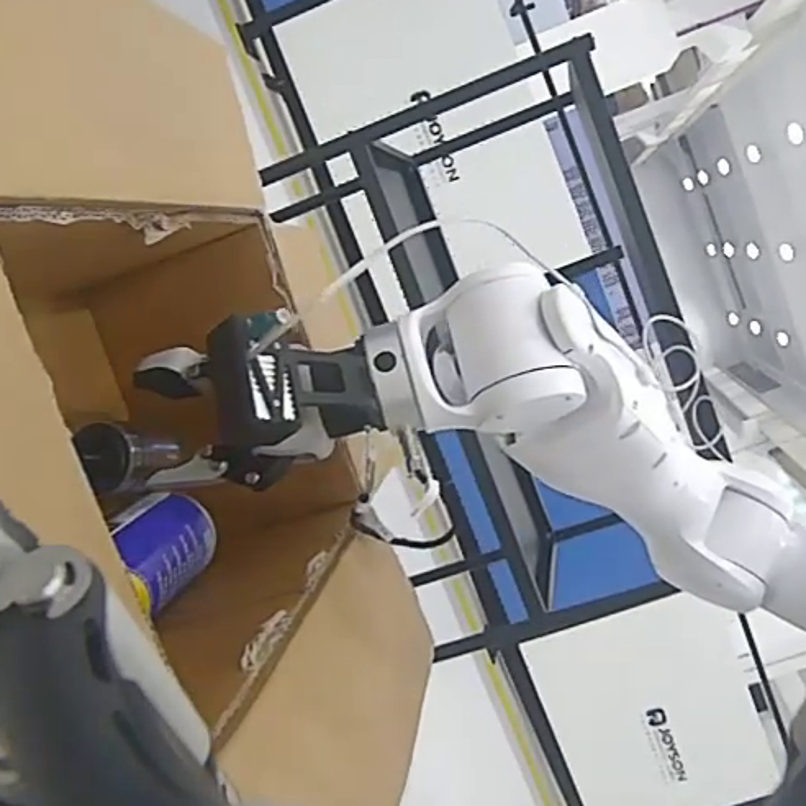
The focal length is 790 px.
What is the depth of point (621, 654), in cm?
350.4
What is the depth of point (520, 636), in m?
1.229
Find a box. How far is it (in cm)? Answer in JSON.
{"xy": [115, 225], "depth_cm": 39.5}
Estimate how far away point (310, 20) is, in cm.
318.9
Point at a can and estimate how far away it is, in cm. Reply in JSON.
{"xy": [166, 538], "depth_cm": 48.8}
